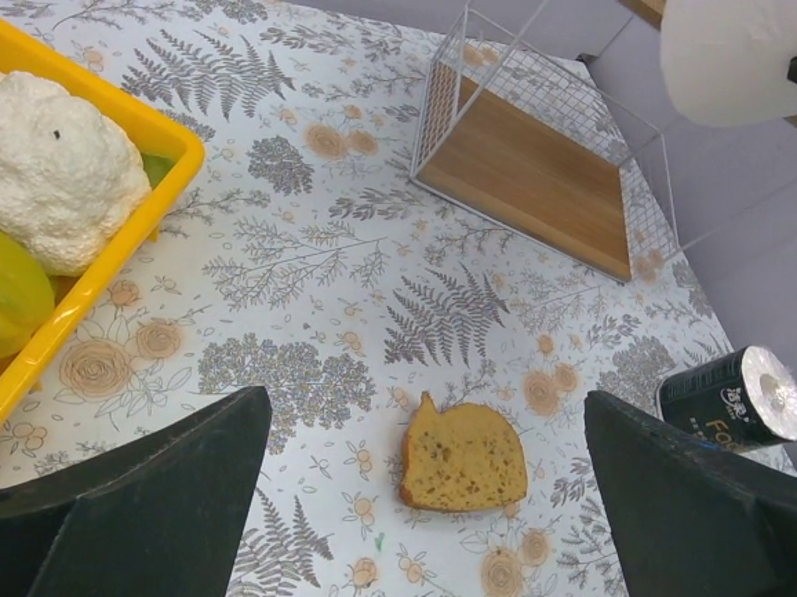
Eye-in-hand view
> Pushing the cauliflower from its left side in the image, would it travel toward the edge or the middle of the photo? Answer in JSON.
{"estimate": "the middle"}
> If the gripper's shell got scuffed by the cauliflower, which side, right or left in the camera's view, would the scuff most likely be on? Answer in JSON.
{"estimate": "left"}
